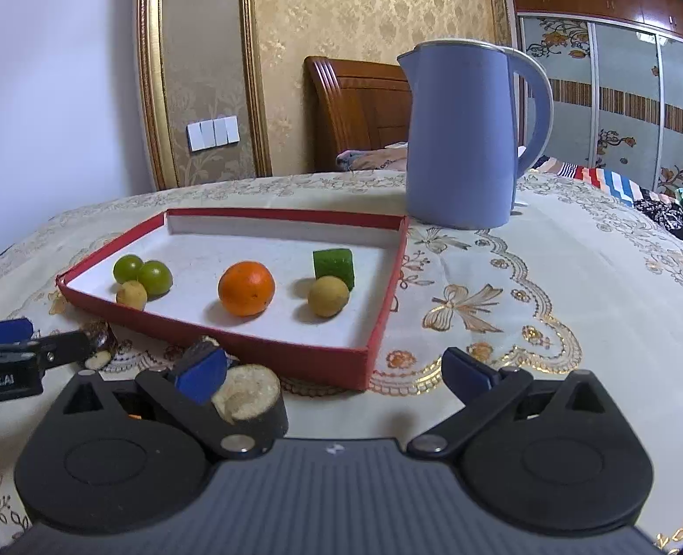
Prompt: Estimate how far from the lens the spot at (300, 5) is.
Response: 95.2 cm

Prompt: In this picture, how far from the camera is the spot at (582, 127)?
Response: 234.7 cm

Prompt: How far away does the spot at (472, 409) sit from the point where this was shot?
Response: 6.9 cm

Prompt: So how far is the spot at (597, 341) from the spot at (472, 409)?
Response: 20.0 cm

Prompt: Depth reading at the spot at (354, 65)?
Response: 117.5 cm

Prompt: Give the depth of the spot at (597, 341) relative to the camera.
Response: 18.6 cm

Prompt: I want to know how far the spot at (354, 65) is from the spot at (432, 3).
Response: 92.2 cm

